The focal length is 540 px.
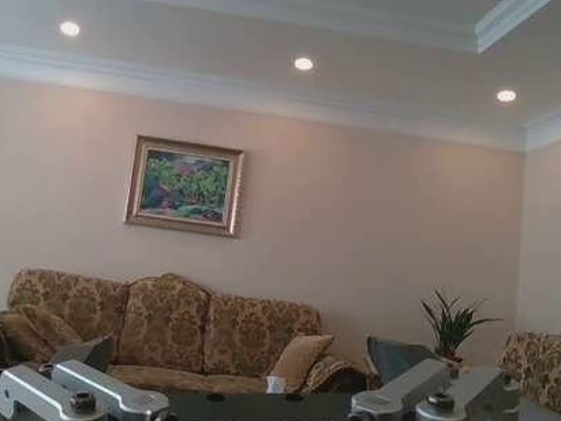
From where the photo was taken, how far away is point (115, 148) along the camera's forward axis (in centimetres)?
358.4

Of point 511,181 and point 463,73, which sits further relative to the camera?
point 511,181

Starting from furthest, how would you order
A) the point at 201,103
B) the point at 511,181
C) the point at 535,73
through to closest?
the point at 511,181, the point at 201,103, the point at 535,73

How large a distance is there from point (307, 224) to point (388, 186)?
65.9 cm

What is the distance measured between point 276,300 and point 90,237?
1.330m

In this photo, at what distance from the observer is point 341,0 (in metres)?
2.917

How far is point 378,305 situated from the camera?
380.7cm

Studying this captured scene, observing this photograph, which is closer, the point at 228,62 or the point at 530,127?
the point at 228,62

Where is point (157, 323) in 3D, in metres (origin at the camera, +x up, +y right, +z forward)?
(-0.691, -0.755, 3.192)

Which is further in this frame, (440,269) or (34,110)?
(440,269)

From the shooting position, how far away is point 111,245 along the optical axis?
137.45 inches

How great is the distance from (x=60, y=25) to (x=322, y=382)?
8.461 ft

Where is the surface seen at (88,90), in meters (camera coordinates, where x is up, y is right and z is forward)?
(0.835, -1.341, 3.599)

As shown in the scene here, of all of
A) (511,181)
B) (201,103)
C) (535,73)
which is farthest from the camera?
(511,181)

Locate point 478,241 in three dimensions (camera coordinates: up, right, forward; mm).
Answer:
(-225, 1412, 4028)

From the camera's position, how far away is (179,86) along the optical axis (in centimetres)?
373.3

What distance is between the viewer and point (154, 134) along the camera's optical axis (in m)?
3.653

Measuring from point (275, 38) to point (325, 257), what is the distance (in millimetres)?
1510

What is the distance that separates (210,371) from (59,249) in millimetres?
1296

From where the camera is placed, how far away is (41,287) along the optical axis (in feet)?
10.149

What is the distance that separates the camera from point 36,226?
3.404 meters

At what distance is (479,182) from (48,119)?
3.120 meters

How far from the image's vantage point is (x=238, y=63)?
3540mm
